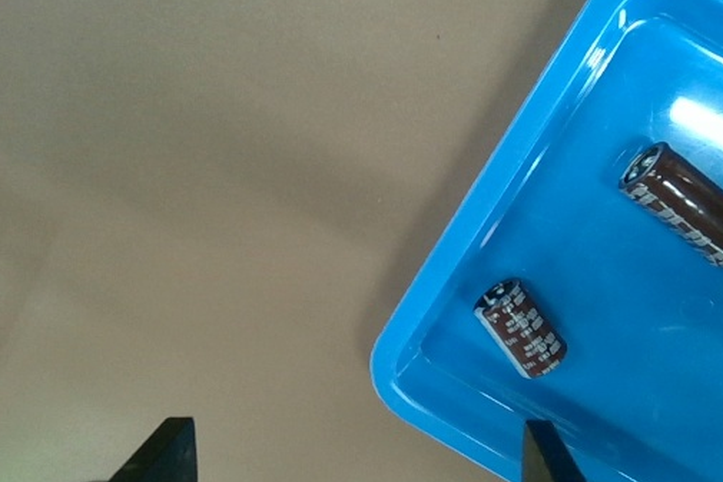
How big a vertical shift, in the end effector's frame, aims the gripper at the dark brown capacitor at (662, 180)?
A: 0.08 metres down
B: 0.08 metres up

B

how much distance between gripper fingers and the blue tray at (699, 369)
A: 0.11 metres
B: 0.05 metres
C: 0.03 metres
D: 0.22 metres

D

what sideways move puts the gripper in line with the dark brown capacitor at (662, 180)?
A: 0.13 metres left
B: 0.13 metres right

B

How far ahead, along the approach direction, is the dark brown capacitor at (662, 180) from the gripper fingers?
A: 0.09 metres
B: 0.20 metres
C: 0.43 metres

A

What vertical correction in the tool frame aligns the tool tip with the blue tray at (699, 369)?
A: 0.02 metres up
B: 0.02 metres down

B

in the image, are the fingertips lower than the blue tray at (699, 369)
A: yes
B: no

A

